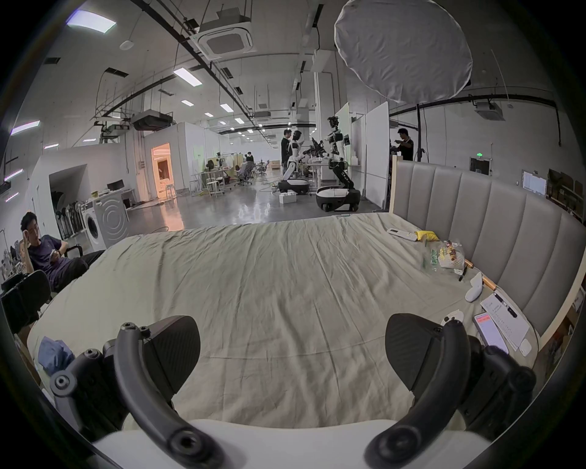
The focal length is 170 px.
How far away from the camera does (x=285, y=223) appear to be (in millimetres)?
960

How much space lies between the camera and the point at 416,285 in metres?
0.422

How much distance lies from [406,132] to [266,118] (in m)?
5.742

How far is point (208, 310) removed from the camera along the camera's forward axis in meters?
0.390

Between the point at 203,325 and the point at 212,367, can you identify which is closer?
the point at 212,367

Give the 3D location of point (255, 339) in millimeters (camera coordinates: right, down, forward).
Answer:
(-80, 223, 320)

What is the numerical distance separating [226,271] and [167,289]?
0.723 feet

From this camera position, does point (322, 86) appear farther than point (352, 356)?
Yes

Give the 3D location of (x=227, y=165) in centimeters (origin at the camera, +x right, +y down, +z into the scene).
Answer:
(-259.4, -275.6, 619.3)

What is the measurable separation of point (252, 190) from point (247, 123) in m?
3.754

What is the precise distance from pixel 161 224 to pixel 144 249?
2988 millimetres

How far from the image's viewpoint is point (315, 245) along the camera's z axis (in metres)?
0.697

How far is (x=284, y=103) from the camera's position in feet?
20.074

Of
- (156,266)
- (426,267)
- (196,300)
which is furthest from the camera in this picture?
(156,266)

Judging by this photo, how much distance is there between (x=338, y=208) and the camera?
2.696 m

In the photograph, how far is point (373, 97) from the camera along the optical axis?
5.065m

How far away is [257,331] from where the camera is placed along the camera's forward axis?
0.341 m

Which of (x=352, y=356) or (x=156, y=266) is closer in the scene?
(x=352, y=356)

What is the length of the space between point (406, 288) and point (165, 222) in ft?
13.214

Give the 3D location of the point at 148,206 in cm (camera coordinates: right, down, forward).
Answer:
(-512.9, -99.0, 469.7)

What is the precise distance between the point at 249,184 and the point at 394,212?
5.688 meters

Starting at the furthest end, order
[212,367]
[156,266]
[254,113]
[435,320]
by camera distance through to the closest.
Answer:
[254,113] → [156,266] → [435,320] → [212,367]

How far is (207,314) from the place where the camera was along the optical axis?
38.0cm
